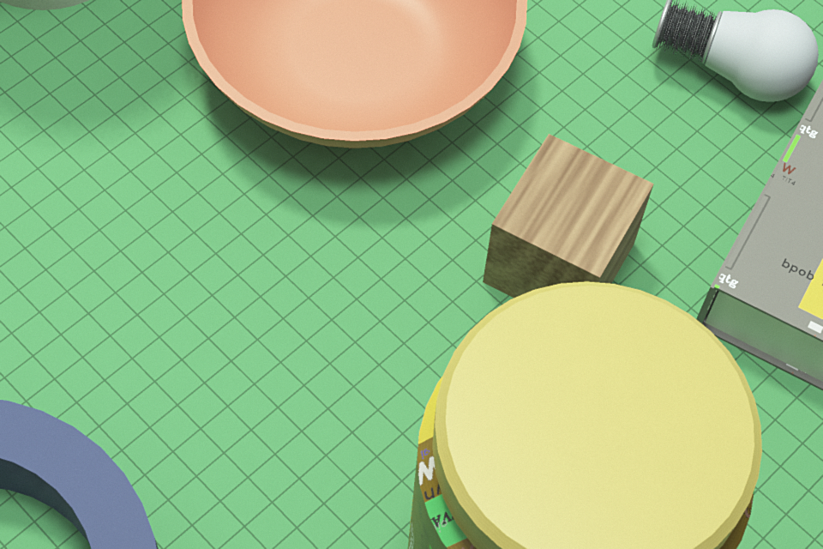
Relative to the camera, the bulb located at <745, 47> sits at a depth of 0.44 metres.
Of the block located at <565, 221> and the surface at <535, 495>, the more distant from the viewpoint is the block located at <565, 221>.
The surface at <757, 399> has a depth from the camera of 0.41 metres.
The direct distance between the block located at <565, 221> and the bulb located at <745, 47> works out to 0.09 metres.
